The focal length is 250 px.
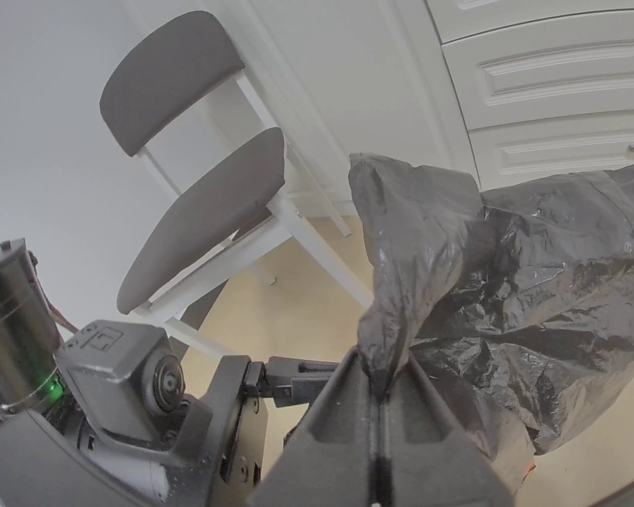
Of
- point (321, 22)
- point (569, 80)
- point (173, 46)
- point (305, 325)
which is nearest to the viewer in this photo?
point (569, 80)

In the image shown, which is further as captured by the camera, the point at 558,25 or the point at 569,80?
the point at 569,80

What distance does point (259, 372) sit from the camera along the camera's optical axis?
0.13 meters

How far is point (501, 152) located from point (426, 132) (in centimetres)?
17.5

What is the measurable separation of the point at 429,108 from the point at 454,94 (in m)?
0.06

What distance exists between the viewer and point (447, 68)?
341 mm

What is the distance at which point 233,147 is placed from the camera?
2.861ft

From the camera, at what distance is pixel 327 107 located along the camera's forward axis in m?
0.55

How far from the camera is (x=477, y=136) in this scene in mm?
420

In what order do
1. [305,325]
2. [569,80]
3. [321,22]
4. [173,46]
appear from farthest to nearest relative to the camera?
1. [305,325]
2. [173,46]
3. [321,22]
4. [569,80]

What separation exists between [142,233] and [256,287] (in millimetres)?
464

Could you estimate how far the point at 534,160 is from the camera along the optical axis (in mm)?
389

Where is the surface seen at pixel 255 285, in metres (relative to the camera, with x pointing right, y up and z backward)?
(-0.237, -0.126, -0.999)

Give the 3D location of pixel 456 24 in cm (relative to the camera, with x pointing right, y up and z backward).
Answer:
(21.2, 37.2, -26.7)

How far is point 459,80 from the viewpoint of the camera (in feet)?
1.12

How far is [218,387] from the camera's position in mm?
111

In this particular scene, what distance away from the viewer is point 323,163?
730 mm

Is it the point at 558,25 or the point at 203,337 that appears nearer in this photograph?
the point at 558,25

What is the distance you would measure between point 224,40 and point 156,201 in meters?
0.63

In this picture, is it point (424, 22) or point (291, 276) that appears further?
point (291, 276)

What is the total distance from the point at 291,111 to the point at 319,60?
17.7 cm

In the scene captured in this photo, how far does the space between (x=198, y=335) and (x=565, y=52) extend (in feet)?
2.80

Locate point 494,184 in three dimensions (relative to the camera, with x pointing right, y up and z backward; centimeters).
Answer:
(42.3, 15.8, -49.6)
